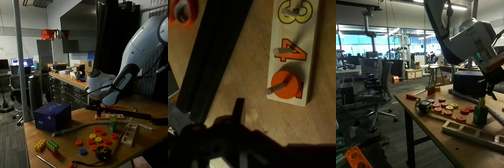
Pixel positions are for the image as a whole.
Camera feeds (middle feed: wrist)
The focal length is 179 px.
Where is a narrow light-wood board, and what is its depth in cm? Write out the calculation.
Pixel: (280, 33)
Edges: (270, 45), (314, 49)
Size in the image = sqrt((314 - 270)^2 + (49 - 45)^2) = 44 px
True size ≈ 5.5 cm
Distance from the camera = focal length * true size / size in the image = 179 * 5.5 / 44 = 22.4 cm
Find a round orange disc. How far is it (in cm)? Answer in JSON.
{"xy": [285, 88], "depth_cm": 21.9}
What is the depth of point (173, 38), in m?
0.337
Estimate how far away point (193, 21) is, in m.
0.300
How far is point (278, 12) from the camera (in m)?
0.214
